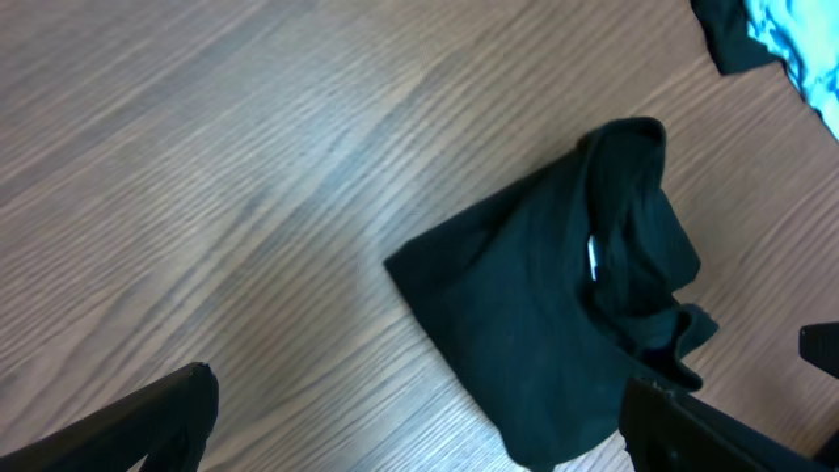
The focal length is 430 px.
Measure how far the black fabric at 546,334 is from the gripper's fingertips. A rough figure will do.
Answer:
The black fabric at 546,334 is 18 centimetres away.
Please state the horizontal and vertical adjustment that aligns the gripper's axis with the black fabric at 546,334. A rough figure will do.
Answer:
Move the gripper 8 centimetres to the right and 9 centimetres down.
